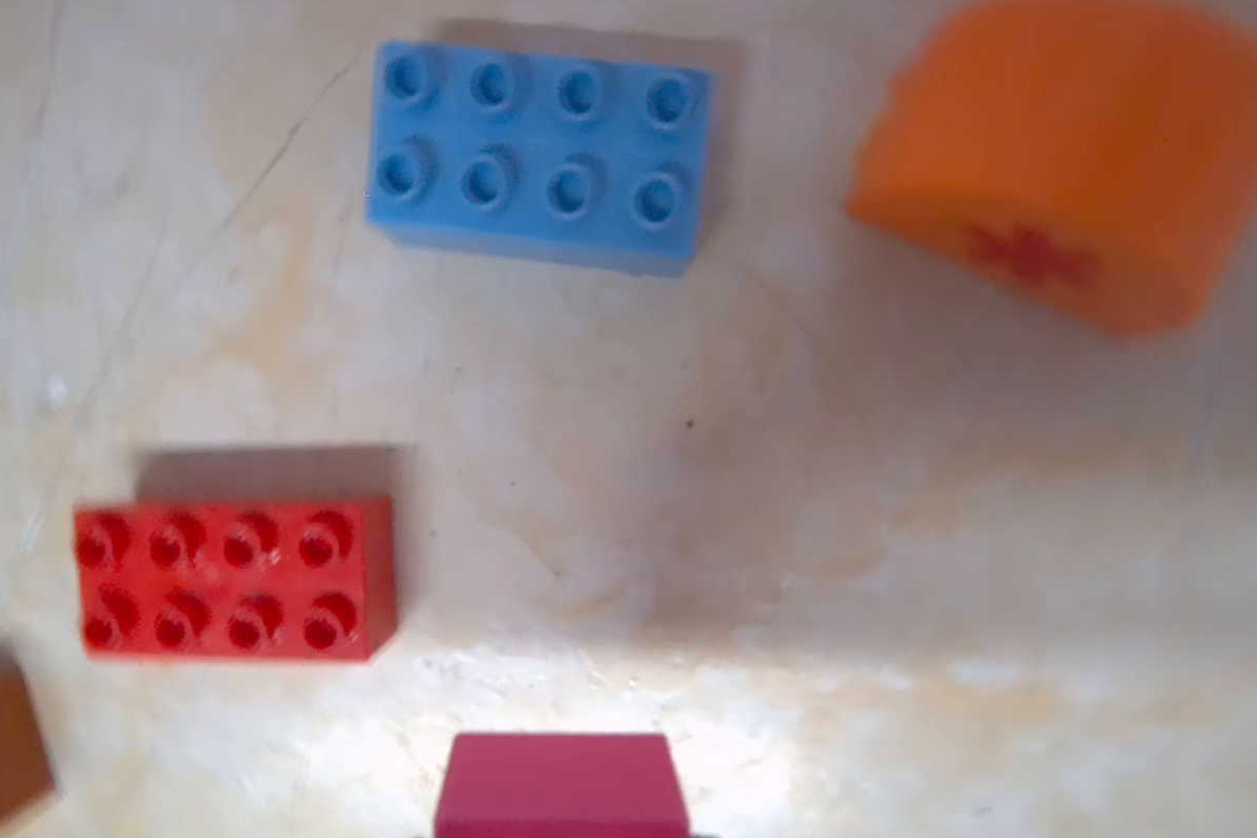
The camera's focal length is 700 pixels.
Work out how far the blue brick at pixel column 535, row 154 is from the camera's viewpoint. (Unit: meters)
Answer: 0.139
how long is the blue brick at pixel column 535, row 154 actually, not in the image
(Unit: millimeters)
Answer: 66
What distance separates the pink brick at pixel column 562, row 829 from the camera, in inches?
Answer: 3.4
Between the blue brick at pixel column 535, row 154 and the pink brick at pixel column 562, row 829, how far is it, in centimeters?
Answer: 11.4
